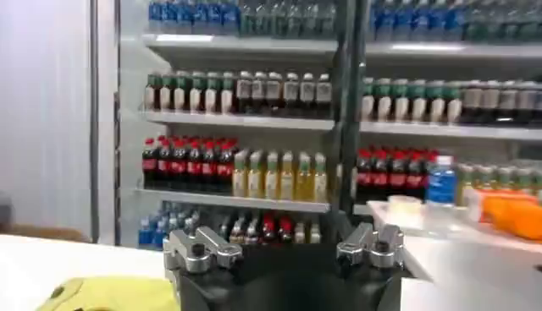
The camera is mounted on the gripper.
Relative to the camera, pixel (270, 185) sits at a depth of 4 feet.
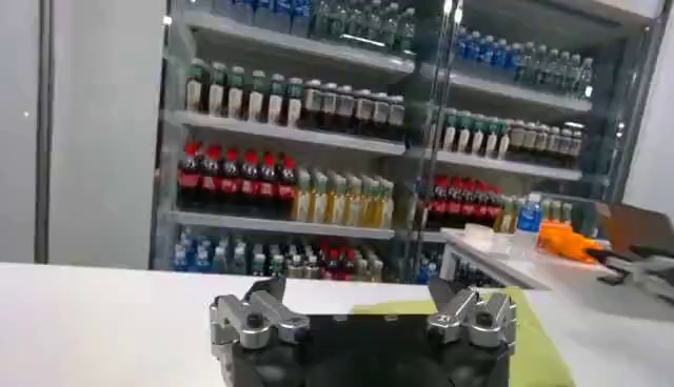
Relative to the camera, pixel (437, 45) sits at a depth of 4 feet.
